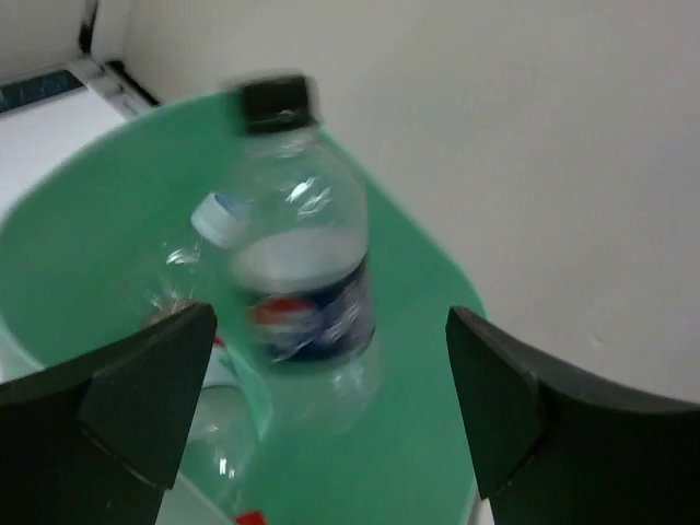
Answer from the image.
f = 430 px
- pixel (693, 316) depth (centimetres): 46.4
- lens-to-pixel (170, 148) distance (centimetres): 22.6
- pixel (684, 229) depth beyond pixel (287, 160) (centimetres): 15.0
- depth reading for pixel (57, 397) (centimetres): 7.1
